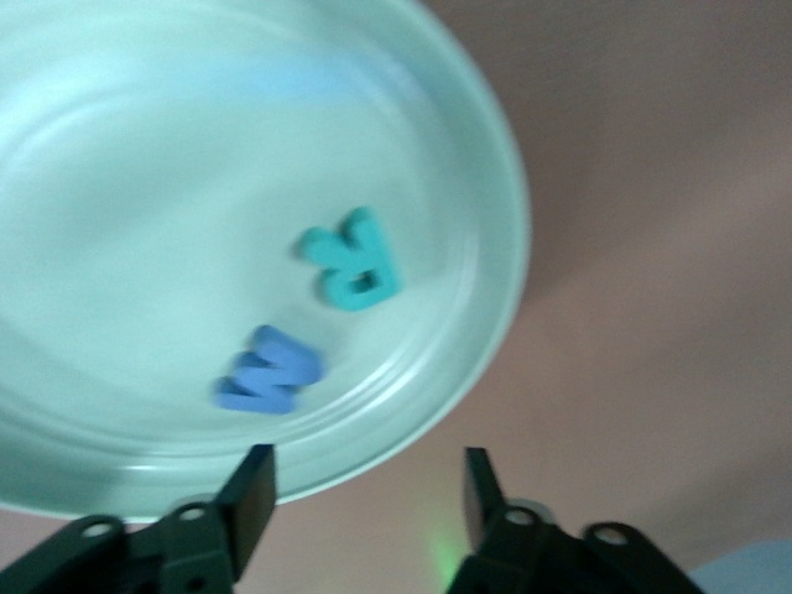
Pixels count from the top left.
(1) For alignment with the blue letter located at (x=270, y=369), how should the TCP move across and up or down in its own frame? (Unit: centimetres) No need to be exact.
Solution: Left by 4 centimetres; up by 4 centimetres.
